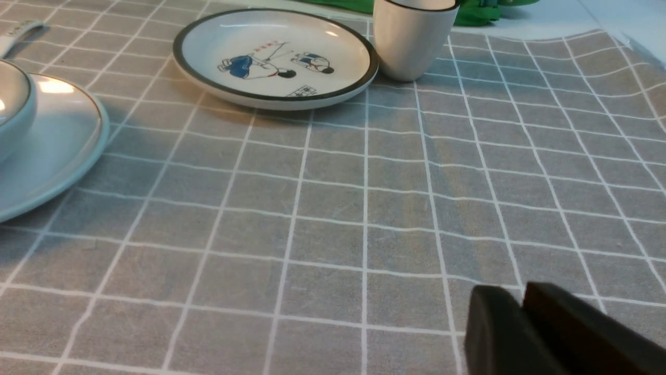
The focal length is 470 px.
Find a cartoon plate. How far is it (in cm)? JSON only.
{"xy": [275, 63], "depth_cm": 46.5}
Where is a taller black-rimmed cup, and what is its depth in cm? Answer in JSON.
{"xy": [414, 41], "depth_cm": 43.9}
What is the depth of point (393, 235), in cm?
31.7
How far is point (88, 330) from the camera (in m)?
0.241
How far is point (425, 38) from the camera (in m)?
0.437
